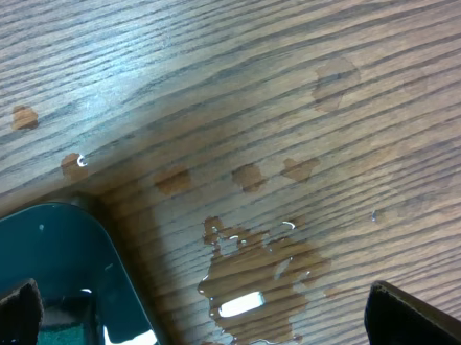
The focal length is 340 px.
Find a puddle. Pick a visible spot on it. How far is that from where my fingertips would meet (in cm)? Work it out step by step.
Where the fingertips would meet: pixel (201, 299), depth ≈ 9.5 cm
Puddle: pixel (250, 280), depth ≈ 20.6 cm
Ahead = object depth - fingertip depth = 20.6 - 9.5 = 11.1 cm
Right of the fingertips ≈ 3.0 cm
Down from the fingertips ≈ 3.0 cm
Distance = √(ahead² + right² + down²) = √(11.1² + 3.0² + 3.0²) = 11.9 cm
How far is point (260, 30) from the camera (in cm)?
17.6
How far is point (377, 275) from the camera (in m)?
0.215
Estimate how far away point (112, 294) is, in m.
0.195
